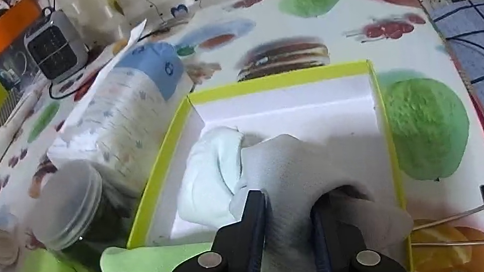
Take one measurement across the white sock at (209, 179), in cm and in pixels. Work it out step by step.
Real span ~ 5.7 cm
Edge pixels: (204, 225), (217, 127)
Span in pixels = sqrt((217 - 204)**2 + (225 - 127)**2) = 99 px
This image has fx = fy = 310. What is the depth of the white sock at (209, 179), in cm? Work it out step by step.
Distance from the camera = focal length * real span / span in pixels = 310 * 5.7 / 99 = 17.8 cm
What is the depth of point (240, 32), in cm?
37.5
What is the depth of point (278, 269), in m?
0.108
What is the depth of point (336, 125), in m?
0.218
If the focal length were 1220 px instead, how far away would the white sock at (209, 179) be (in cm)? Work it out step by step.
Distance from the camera = focal length * real span / span in pixels = 1220 * 5.7 / 99 = 70.2 cm
